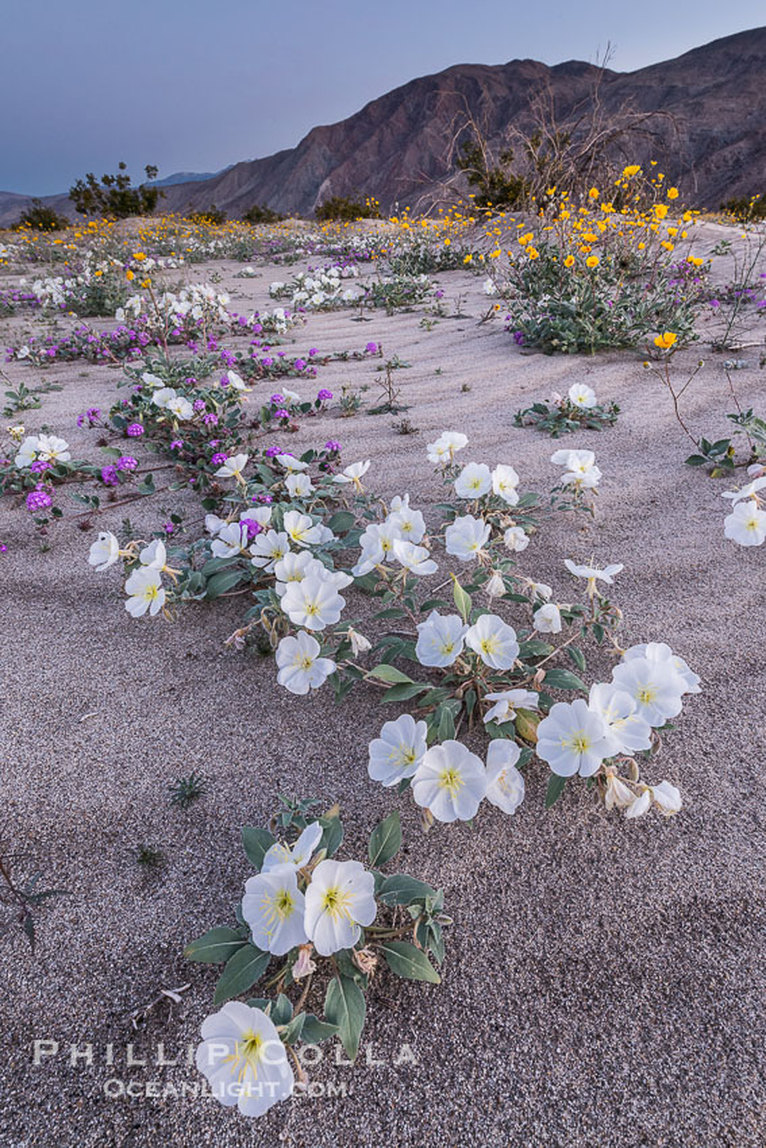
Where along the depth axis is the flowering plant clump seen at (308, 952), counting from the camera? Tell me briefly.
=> 49.9 cm, roughly.
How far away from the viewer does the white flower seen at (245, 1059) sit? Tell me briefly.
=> Maybe 44.9 cm.
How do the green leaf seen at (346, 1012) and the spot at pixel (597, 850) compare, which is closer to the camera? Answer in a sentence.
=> The green leaf seen at (346, 1012) is closer.
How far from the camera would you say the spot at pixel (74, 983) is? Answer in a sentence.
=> The spot at pixel (74, 983) sits about 57.7 cm away.
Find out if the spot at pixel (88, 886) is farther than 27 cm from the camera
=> yep
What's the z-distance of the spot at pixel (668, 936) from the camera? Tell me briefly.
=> About 59.0 cm from the camera.
